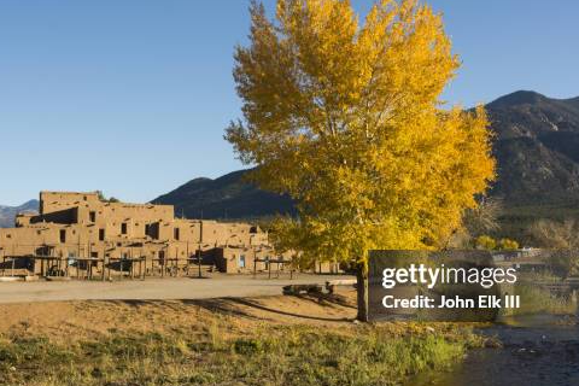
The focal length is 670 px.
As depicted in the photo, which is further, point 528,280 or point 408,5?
point 528,280

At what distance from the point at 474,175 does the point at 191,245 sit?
49.8 meters

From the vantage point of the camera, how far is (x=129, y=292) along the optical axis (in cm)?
3905

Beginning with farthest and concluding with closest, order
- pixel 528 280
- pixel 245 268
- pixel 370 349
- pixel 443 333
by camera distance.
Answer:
pixel 245 268, pixel 528 280, pixel 443 333, pixel 370 349

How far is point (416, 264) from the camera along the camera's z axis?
28.2 metres

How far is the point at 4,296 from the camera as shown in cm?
3362

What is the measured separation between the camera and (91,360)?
2024cm

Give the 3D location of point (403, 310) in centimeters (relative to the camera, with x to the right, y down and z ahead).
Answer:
(554, 571, 3250)

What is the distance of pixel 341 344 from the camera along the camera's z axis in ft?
73.2

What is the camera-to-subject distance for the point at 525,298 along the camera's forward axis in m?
40.8

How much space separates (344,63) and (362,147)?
2.93 m

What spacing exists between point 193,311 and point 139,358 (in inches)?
245

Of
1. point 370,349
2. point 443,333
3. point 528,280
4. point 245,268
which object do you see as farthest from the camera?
point 245,268

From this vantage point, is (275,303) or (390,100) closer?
(390,100)

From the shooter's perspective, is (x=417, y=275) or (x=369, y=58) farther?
(x=417, y=275)

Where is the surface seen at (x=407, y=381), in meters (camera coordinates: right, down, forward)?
(3.17, 5.09, 17.99)

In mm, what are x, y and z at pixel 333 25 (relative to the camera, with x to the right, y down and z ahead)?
(1486, -5627, 22727)

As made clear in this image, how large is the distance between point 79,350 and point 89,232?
47.7 meters

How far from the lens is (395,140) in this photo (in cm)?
2256

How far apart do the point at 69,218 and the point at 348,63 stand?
59.3 metres

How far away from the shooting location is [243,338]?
2330 centimetres

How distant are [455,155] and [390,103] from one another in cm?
486

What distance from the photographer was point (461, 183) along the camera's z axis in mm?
28554
